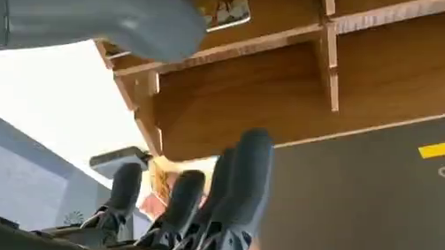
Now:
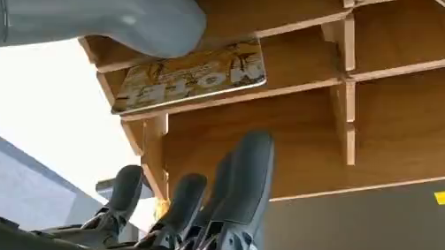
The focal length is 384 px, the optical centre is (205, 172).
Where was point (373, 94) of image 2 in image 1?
[356, 44]
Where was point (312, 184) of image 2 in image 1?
[300, 131]
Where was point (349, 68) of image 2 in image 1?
[329, 12]
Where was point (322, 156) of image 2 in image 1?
[308, 104]
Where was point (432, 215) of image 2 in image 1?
[417, 167]
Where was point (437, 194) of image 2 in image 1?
[421, 149]
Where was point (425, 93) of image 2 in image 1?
[405, 41]
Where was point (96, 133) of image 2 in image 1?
[89, 106]
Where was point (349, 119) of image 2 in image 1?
[331, 64]
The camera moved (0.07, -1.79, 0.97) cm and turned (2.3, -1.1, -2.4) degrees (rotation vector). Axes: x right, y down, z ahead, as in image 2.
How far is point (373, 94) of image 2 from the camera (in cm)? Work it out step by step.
Match in image 1: (356, 44)
Lens distortion: small
With the camera's turn undone = (356, 44) rotated by (-2.3, 1.1, 2.4) degrees = (368, 66)
Parallax in y = 66 - 94 = -28 px
Pixels from centre = 66 - 172 = -106 px
Depth = (focal length × move down - pixels from centre × move ahead) / parallax = (384 × (-1.79) - (-106) × 0.97) / (-28) = (-687.36 - (-102.82)) / (-28) = -584.54 / (-28) = 20.9 cm
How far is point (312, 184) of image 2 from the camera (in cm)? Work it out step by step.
Match in image 1: (300, 131)
Lens distortion: small
With the camera's turn undone = (300, 131) rotated by (-2.3, 1.1, 2.4) degrees = (309, 151)
Parallax in y = 151 - 184 = -33 px
Pixels from centre = 151 - 172 = -21 px
Depth = (focal length × move down - pixels from centre × move ahead) / parallax = (384 × (-1.79) - (-21) × 0.97) / (-33) = (-687.36 - (-20.37)) / (-33) = -666.99 / (-33) = 20.2 cm
